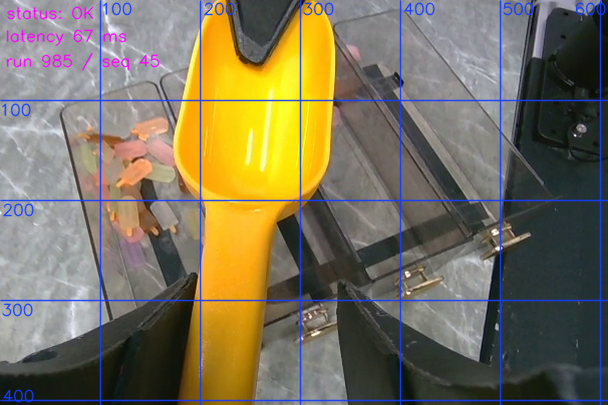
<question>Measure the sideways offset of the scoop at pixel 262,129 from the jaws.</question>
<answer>0.006 meters left</answer>
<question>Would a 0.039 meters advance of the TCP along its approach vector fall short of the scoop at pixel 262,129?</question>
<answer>Yes</answer>
